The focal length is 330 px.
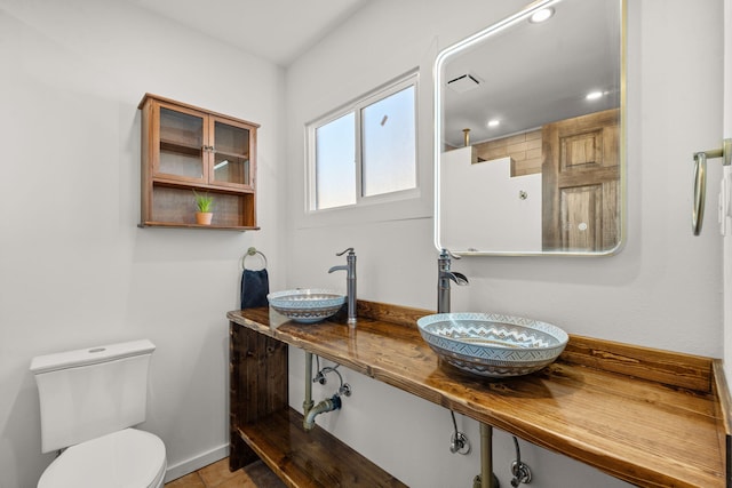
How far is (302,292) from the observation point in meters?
1.93

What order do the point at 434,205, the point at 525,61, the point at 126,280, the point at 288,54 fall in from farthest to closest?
the point at 288,54, the point at 126,280, the point at 434,205, the point at 525,61

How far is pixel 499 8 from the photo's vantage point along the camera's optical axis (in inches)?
48.2

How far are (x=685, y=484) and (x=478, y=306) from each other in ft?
2.60

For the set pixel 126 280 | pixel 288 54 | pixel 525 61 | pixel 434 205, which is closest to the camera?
pixel 525 61

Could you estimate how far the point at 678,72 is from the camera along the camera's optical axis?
88cm

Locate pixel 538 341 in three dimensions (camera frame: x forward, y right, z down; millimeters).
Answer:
(1024, 534, 301)

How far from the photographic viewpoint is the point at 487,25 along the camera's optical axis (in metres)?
1.26

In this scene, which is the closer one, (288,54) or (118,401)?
(118,401)

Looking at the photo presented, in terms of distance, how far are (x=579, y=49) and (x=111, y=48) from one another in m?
2.13

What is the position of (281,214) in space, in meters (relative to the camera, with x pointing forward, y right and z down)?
(2.34, -0.60, -0.21)

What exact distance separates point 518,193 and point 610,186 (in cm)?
27

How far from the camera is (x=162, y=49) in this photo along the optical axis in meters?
1.87

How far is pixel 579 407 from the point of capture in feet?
2.44

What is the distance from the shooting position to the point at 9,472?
56.1 inches

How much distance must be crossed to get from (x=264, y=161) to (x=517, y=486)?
2.16m

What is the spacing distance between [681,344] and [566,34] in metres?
0.99

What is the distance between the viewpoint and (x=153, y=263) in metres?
1.82

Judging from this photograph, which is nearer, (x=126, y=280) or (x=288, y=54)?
(x=126, y=280)

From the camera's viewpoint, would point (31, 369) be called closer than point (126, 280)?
Yes

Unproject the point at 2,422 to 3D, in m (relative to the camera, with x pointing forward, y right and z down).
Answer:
(1.43, -1.57, 0.77)

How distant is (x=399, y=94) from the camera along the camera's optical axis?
1.71 m

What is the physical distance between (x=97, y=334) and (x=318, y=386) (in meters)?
1.17
